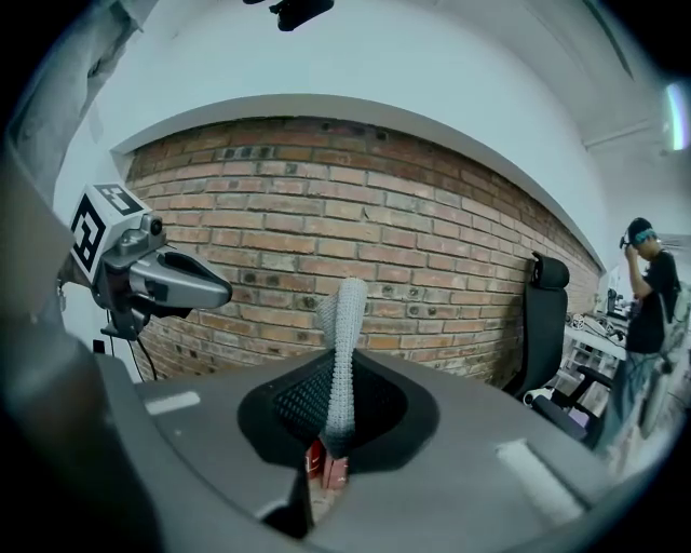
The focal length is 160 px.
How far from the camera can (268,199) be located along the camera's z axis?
1.501 ft

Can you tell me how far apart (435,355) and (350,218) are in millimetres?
616

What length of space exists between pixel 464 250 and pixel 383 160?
436 mm

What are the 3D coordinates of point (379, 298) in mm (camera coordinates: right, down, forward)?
(112, 90, 519)

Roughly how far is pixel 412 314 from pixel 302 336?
0.38 metres

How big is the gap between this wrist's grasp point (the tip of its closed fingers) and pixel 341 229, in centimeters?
42.0

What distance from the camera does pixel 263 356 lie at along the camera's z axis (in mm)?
507

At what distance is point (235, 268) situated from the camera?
47.1 cm

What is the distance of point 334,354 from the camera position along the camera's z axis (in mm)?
95

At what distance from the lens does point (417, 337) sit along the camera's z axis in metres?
0.55

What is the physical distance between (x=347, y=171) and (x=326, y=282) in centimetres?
35.9

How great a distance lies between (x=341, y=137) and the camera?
45.4 cm

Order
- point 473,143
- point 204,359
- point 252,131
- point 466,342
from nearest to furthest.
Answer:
point 473,143 → point 252,131 → point 204,359 → point 466,342

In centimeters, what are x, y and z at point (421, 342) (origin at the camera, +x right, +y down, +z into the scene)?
(28.7, 27.1, 55.0)

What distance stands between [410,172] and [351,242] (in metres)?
0.32

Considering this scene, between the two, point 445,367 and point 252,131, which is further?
point 445,367

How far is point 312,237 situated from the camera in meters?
0.49

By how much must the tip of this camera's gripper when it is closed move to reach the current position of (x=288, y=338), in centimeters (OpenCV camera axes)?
(-18.2, 17.4, 40.1)

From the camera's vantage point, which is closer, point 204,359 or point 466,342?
point 204,359

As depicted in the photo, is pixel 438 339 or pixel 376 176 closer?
pixel 376 176

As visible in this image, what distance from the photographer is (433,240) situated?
1.690ft

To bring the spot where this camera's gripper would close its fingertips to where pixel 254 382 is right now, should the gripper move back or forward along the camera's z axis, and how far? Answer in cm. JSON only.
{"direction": "back", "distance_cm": 5.2}

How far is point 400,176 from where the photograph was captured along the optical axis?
1.589 ft

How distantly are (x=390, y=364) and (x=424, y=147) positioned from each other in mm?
695

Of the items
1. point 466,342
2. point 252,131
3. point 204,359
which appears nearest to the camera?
point 252,131

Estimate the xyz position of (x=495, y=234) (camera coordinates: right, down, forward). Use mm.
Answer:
(634, -153, 538)

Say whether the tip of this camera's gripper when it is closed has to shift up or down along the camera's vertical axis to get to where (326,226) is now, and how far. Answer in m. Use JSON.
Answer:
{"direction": "up", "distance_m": 0.189}
